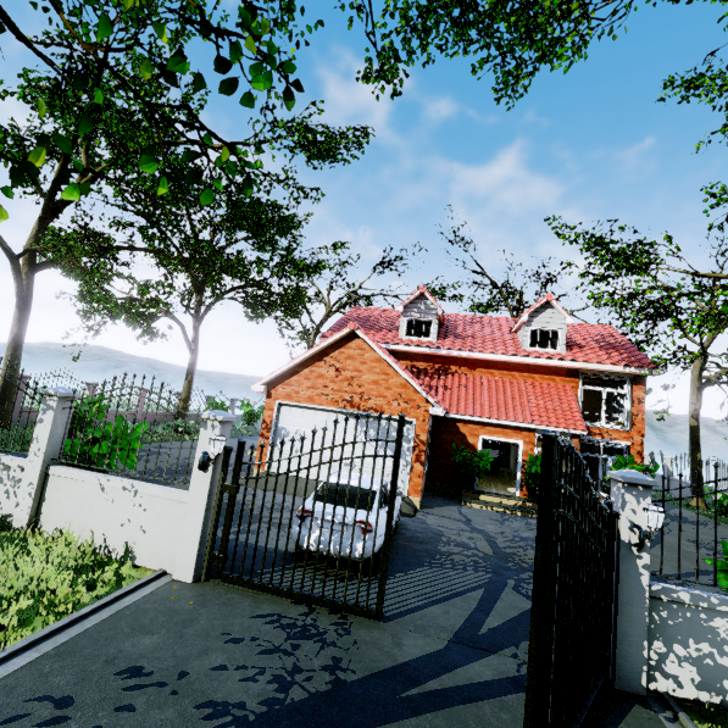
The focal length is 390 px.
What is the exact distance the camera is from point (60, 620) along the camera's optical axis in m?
4.78

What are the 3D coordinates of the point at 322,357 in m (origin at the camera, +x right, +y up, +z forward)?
(-1.51, 0.22, 14.35)

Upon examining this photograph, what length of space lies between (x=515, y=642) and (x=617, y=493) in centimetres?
256

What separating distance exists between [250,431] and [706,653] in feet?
98.8

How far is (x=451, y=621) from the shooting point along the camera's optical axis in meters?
5.96

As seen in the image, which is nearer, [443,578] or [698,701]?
[698,701]

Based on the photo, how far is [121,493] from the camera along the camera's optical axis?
6703 millimetres

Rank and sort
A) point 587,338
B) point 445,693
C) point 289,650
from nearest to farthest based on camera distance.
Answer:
point 445,693
point 289,650
point 587,338

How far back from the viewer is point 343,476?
876cm

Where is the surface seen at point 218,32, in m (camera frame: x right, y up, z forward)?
(-0.82, 1.88, 2.17)

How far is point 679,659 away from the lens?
16.1 feet

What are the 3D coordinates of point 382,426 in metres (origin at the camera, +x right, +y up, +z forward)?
(0.66, -2.17, 13.66)

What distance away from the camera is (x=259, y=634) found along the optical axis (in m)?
5.00

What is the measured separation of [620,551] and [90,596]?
695 cm

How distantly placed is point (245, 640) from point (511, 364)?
654 inches

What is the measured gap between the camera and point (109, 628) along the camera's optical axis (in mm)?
4761

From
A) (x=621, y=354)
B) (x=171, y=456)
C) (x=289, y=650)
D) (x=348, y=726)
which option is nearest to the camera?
(x=348, y=726)

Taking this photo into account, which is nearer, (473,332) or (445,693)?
(445,693)

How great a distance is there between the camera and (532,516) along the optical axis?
1393 centimetres

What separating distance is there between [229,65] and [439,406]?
11.6 m

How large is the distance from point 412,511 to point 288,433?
17.0 ft

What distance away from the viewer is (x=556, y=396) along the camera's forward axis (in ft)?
56.6

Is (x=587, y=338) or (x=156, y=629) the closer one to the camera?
(x=156, y=629)
